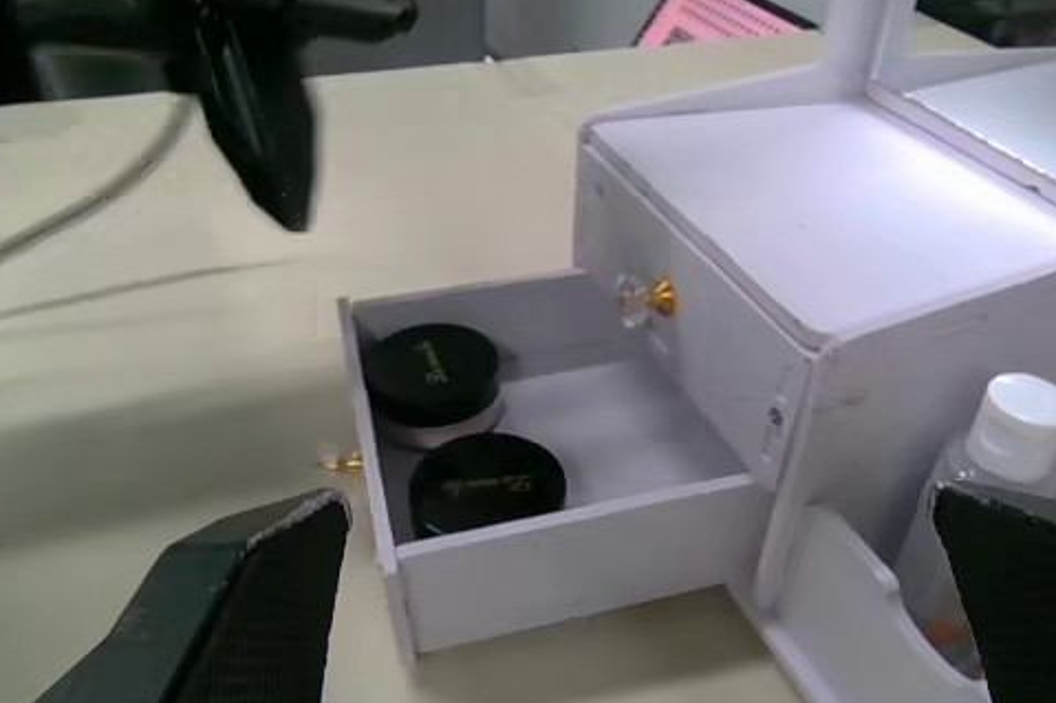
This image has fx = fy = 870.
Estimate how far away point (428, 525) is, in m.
0.285
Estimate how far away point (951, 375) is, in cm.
25.0
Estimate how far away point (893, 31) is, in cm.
36.0
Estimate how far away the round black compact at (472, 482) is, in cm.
29.0
